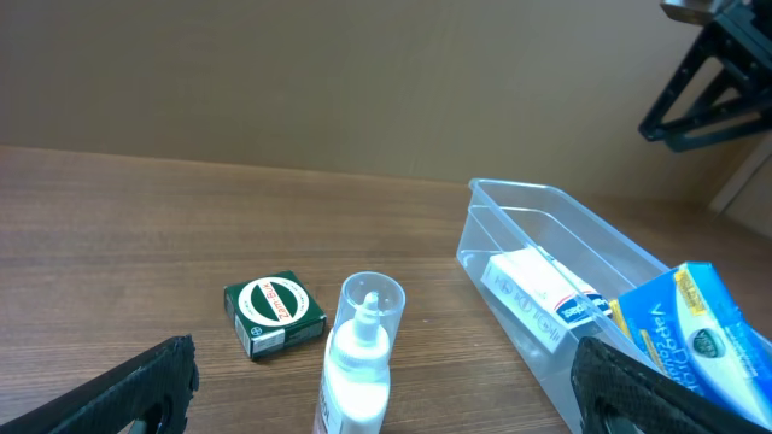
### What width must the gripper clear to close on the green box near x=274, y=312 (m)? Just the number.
0.064

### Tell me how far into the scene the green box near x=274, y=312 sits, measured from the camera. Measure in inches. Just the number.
12.3

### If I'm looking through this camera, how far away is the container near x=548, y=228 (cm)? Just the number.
49.4

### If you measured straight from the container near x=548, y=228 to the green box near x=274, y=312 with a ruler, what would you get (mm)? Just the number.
352

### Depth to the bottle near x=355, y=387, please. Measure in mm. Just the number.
179

